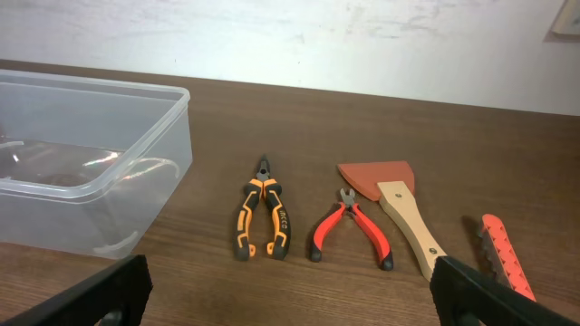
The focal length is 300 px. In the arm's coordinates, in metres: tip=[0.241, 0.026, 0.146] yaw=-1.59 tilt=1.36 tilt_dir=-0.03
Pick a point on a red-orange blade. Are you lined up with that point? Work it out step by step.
Red-orange blade: at (363, 175)
Going straight down, the gripper lands: below the picture
Error right in the picture ≈ 0.103 m
Error up in the picture ≈ 0.234 m
Picture right, in the arm's axes = (cos(yaw), sin(yaw)) = (cos(-1.59), sin(-1.59)) = (-0.019, -1.000)
Picture up, in the arm's axes = (-sin(yaw), cos(yaw)) = (1.000, -0.019)
Move = error right * picture right + error up * picture up = 0.103 * (-0.019, -1.000) + 0.234 * (1.000, -0.019) = (0.232, -0.107) m
Goal = tip + move = (0.241, 0.026) + (0.232, -0.107) = (0.473, -0.081) m
Length of the move = sqrt(0.232^2 + (-0.107)^2) = 0.255 m
Lined up (within 0.02 m)? 0.255 >= 0.02, so no
